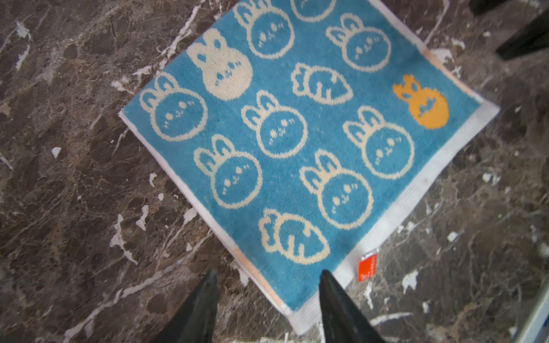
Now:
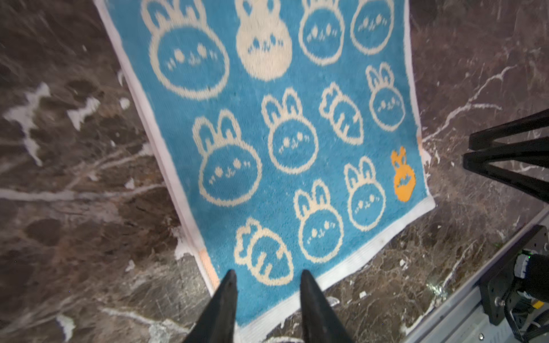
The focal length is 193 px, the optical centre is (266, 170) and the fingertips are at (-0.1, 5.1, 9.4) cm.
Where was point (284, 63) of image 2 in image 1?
[247, 76]
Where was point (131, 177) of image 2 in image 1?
[186, 242]
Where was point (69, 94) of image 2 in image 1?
[132, 211]
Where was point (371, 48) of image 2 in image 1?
[323, 12]
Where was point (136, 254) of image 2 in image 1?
[215, 295]
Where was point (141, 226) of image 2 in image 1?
[209, 272]
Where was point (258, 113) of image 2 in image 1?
[242, 123]
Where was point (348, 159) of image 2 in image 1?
[344, 118]
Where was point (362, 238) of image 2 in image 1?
[397, 186]
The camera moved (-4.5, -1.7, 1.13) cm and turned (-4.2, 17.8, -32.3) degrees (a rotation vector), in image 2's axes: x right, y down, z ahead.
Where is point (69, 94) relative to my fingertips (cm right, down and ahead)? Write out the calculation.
In image 1: (132, 211)
Lens distortion: small
With the camera's turn undone = (132, 211) rotated by (4.2, -17.8, 32.3) degrees = (19, 83)
Parallax in x = 19 - 69 = -50 px
Pixels from centre = 19 - 266 = -247 px
Depth = (focal length * move right - pixels from centre * move ahead) / parallax = (193 * (-4.5) - (-247) * 1.13) / (-50) = (-868.5 - (-279.11)) / (-50) = -589.39 / (-50) = 11.8 cm
Right of the camera ≈ -12.1 cm
Down from the camera ≈ -4.4 cm
From the fingertips = (right, down, depth) - fingertips = (-12.1, -4.4, 11.8) - (-0.1, 5.1, 9.4) = (-12.0, -9.5, 2.4) cm
Is that point where the fingertips would close? no
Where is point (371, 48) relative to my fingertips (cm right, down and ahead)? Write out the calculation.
In image 1: (323, 12)
Lens distortion: small, but non-square pixels can throw off triangulation
Depth by eye ≈ 19.5 cm
Right of the camera ≈ 10.7 cm
Down from the camera ≈ -11.6 cm
From the fingertips = (right, down, depth) - fingertips = (10.7, -11.6, 19.5) - (-0.1, 5.1, 9.4) = (10.8, -16.7, 10.1) cm
Is that point where the fingertips would close? no
